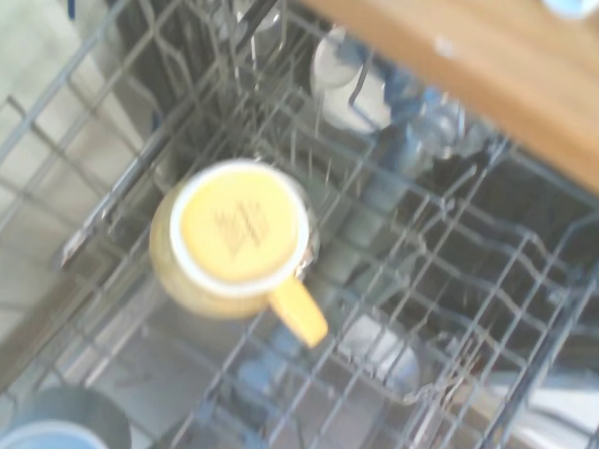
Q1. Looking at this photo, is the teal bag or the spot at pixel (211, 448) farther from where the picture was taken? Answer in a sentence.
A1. I can't answer that: there isn't a teal bag in the photo.

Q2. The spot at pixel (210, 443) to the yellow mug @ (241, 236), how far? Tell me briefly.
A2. Around 0.209 meters, point to point.

